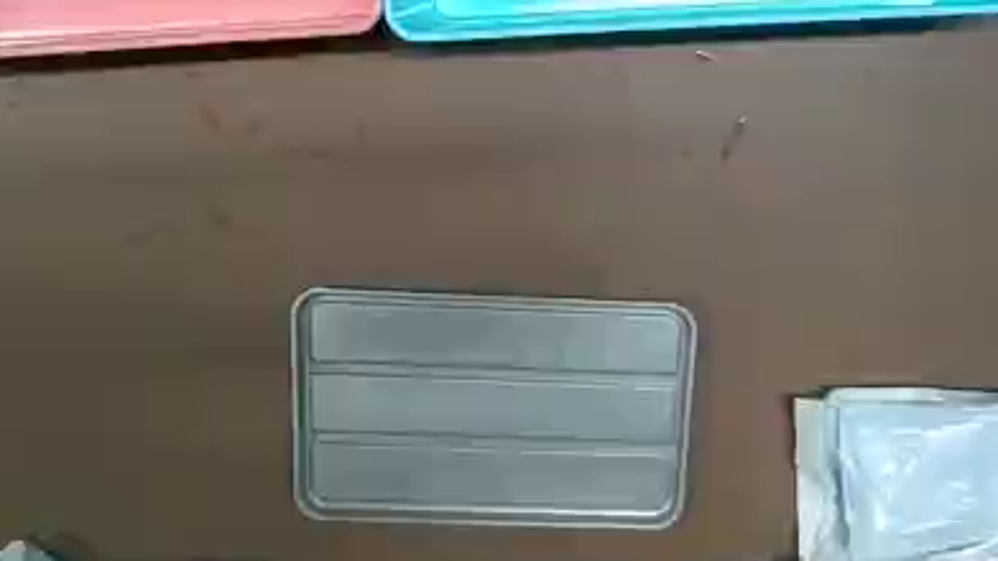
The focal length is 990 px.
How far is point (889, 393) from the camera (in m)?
0.587
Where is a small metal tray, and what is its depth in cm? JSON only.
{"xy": [442, 406], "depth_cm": 59.5}
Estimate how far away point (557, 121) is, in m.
0.557
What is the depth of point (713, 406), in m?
0.596
